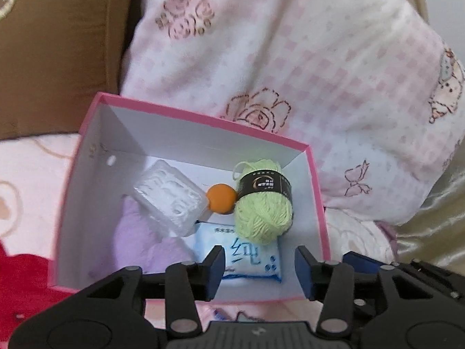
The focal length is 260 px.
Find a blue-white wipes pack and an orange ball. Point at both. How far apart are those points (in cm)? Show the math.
Blue-white wipes pack: at (244, 258), depth ~ 33.3 cm
Orange ball: at (222, 199), depth ~ 34.5 cm
Gap in the image plane ~ 8.5 cm
Depth gap = 34.5 - 33.3 = 1.2 cm
Total distance = sqrt(gap in the image plane**2 + depth gap**2) = sqrt(8.5**2 + 1.2**2) = 8.6 cm
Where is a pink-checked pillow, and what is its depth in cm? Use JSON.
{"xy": [323, 83], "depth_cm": 32.1}
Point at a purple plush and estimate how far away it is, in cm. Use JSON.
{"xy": [141, 241], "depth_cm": 26.4}
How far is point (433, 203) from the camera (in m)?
0.745
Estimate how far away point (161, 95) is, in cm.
30.0
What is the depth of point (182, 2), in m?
0.223
